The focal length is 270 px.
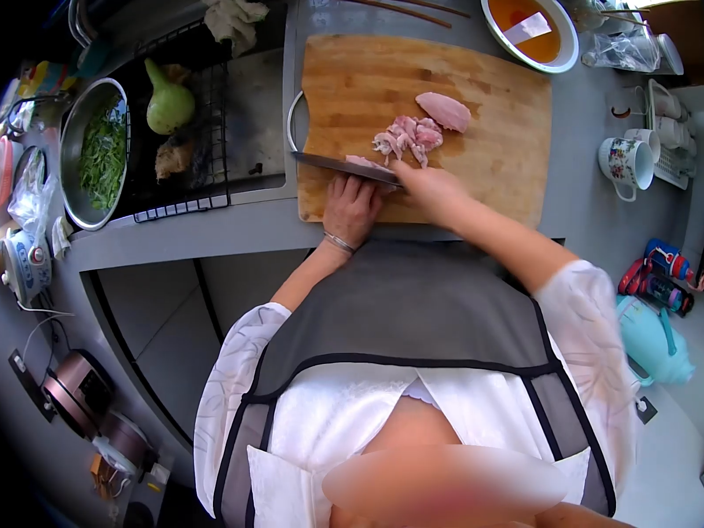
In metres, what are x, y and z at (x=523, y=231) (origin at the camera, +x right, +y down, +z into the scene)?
(0.202, -0.040, 0.272)

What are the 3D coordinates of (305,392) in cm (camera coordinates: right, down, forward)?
(-3.5, 8.9, 17.3)

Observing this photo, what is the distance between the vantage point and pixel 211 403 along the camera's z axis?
0.648 feet

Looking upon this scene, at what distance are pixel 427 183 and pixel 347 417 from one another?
0.276m

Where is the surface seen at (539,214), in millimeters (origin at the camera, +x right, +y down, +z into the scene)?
(357, -98, 421)

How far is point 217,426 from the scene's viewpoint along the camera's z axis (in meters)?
0.180

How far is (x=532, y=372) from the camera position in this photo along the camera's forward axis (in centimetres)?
15.6

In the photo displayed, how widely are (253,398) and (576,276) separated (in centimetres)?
32.3

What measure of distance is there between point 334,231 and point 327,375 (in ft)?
0.838

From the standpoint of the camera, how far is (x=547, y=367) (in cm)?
15.4

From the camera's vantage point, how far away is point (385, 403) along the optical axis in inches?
6.08

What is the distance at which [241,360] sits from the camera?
242 mm

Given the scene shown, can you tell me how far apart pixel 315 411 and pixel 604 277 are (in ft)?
1.056

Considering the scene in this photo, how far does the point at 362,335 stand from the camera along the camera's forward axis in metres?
0.197

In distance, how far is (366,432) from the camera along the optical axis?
0.145m

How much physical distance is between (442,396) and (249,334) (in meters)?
0.209

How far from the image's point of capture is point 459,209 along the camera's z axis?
29.7 cm
